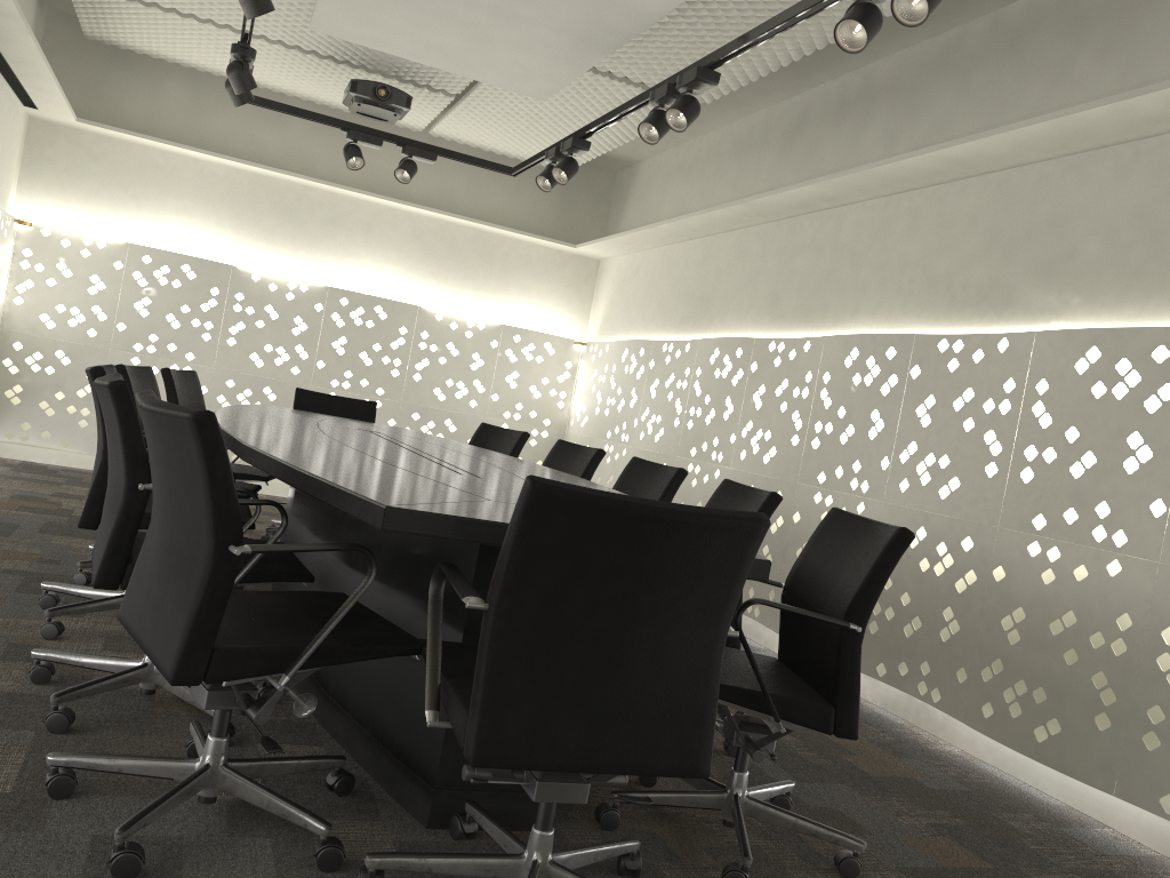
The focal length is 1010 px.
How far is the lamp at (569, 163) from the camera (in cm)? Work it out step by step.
Edges: (581, 137), (556, 183)
Physical span ≈ 23.2 cm
Span in pixels = √((581 − 556)² + (183 − 137)²) = 52 px
Distance = focal length × physical span ÷ span in pixels = 1010 × 23.2 ÷ 52 = 450.6 cm
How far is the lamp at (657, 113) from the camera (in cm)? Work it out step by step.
Edges: (669, 82), (647, 143)
Physical span ≈ 23.4 cm
Span in pixels = √((669 − 647)² + (143 − 82)²) = 65 px
Distance = focal length × physical span ÷ span in pixels = 1010 × 23.4 ÷ 65 = 363.6 cm
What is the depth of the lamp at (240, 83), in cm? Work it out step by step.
Edges: (232, 59), (246, 104)
Physical span ≈ 19.6 cm
Span in pixels = √((246 − 232)² + (104 − 59)²) = 47 px
Distance = focal length × physical span ÷ span in pixels = 1010 × 19.6 ÷ 47 = 421.2 cm
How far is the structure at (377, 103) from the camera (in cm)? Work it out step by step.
Edges: (344, 90), (410, 108)
Physical span ≈ 36.6 cm
Span in pixels = √((410 − 344)² + (108 − 90)²) = 68 px
Distance = focal length × physical span ÷ span in pixels = 1010 × 36.6 ÷ 68 = 543.6 cm
